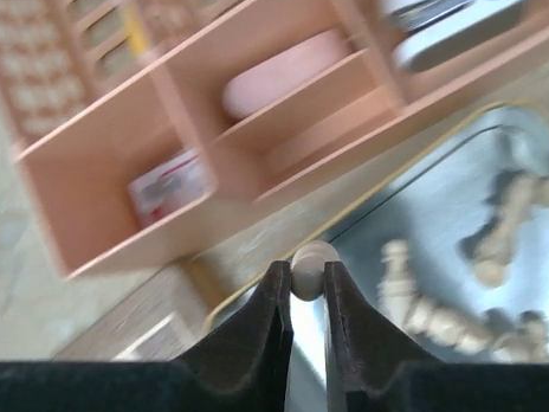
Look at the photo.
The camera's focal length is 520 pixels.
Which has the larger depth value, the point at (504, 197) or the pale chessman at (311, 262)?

The point at (504, 197)

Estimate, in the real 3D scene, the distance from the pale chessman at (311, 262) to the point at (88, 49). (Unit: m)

0.259 m

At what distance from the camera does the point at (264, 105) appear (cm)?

24.3 cm

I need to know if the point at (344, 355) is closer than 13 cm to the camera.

Yes

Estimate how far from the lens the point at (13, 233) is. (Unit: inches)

14.1 in

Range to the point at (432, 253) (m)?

0.259 m

